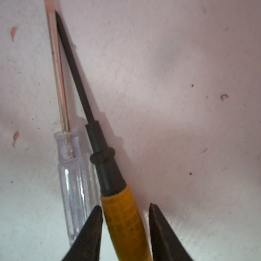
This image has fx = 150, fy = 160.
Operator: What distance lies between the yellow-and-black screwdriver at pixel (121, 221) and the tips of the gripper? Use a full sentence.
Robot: The gap from the gripper tips to the yellow-and-black screwdriver at pixel (121, 221) is around 1.1 cm.
